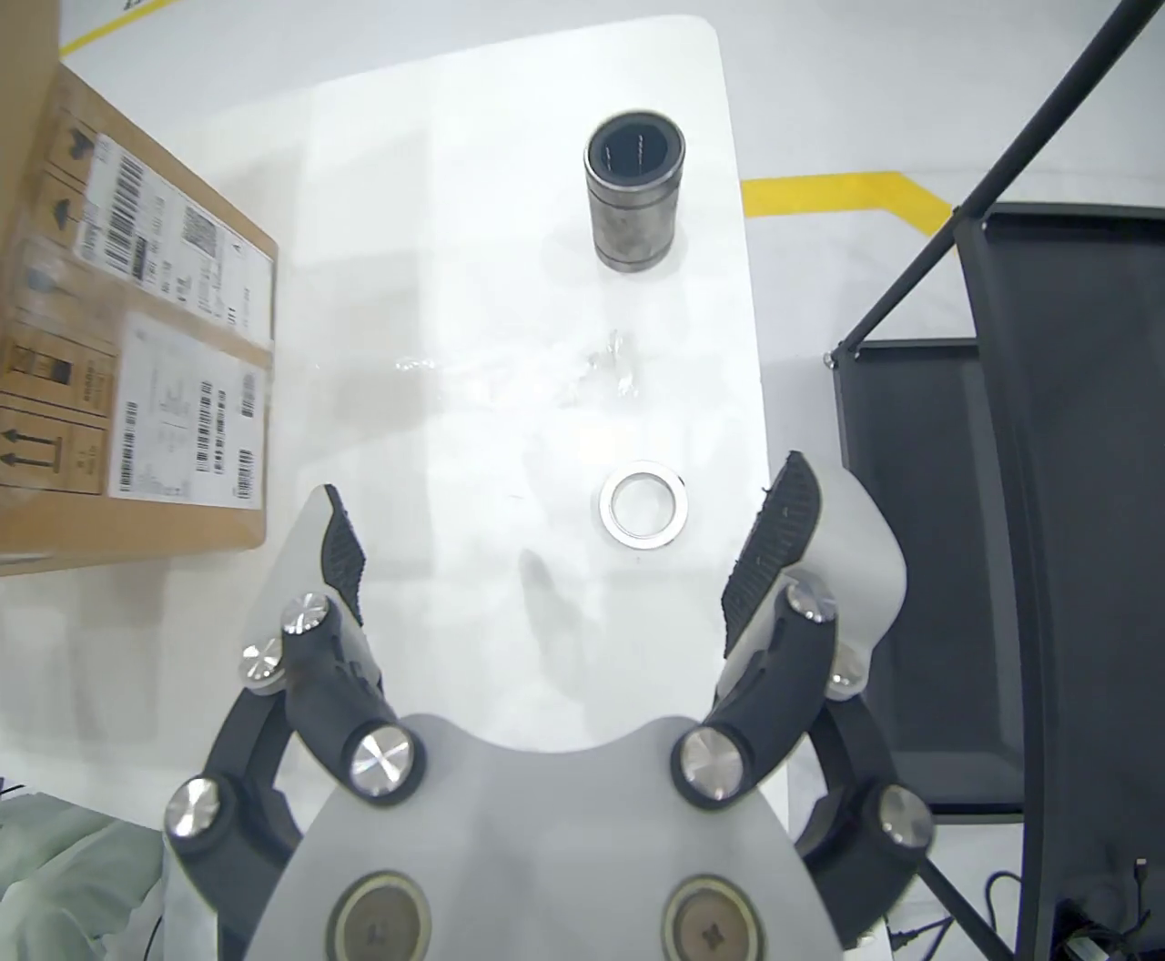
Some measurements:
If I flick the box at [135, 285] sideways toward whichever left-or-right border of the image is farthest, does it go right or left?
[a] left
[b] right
[b]
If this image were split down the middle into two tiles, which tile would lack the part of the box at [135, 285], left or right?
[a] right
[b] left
[a]
